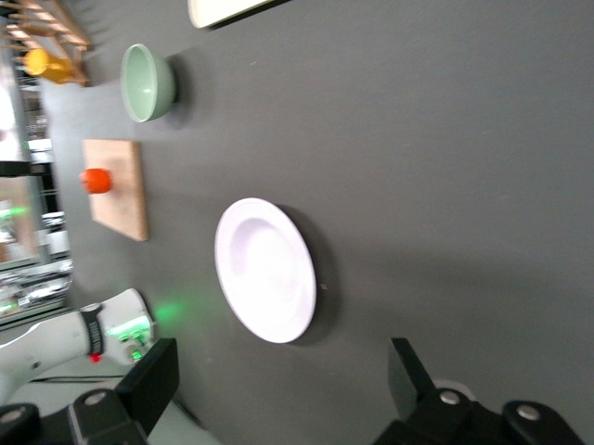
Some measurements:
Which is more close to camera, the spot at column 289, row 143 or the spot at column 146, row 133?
spot at column 289, row 143
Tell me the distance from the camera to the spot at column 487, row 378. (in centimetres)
35.7
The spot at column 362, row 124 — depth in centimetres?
40.6
